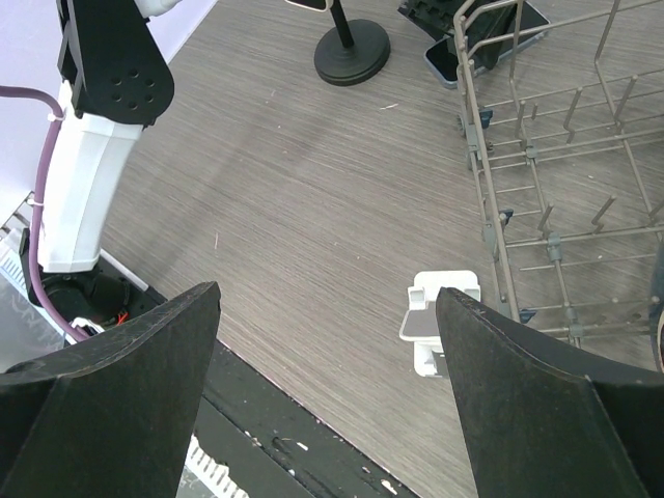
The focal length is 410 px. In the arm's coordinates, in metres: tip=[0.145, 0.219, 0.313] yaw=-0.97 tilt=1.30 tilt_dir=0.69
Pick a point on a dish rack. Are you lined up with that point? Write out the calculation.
Dish rack: at (565, 158)
Where the gripper would land if lowered straight down: (423, 377)
Gap right in the picture ~ 0.177 m
Gap up in the picture ~ 0.228 m
Picture right, in the arm's axes = (cos(yaw), sin(yaw)) = (cos(-0.97), sin(-0.97)) = (0.565, -0.825)
Picture up, in the arm's axes = (-sin(yaw), cos(yaw)) = (0.825, 0.565)
Move = gap right * picture right + gap up * picture up = 0.177 * (0.565, -0.825) + 0.228 * (0.825, 0.565) = (0.288, -0.017) m
New position = tip + move = (0.145, 0.219) + (0.288, -0.017) = (0.433, 0.202) m
Length of the move = sqrt(0.288**2 + (-0.017)**2) = 0.289 m
Lined up (within 0.02 m)? 0.289 >= 0.02, so no
